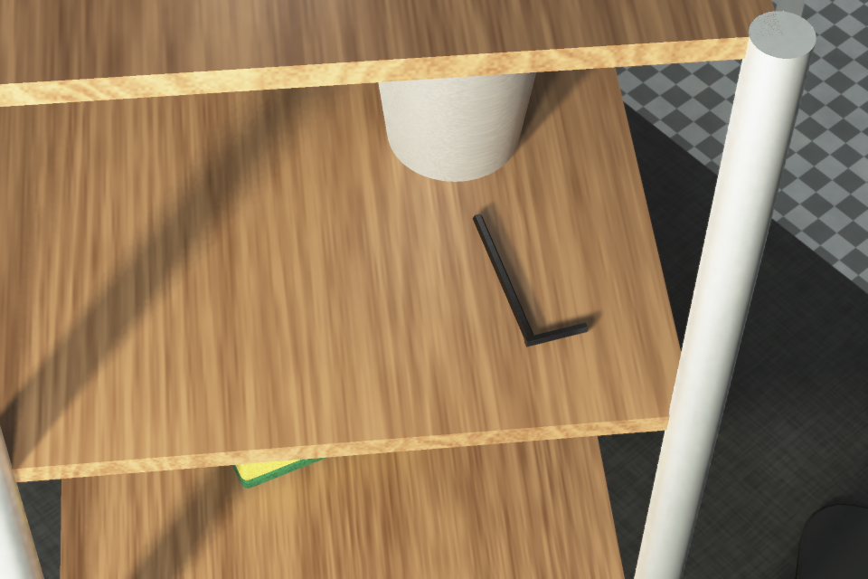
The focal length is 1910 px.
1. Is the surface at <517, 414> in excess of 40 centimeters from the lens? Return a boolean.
True
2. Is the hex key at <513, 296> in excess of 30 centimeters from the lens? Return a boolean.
True
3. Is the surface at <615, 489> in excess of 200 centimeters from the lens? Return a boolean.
False
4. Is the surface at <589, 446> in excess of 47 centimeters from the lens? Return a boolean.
True
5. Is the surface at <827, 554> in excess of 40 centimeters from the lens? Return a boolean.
True
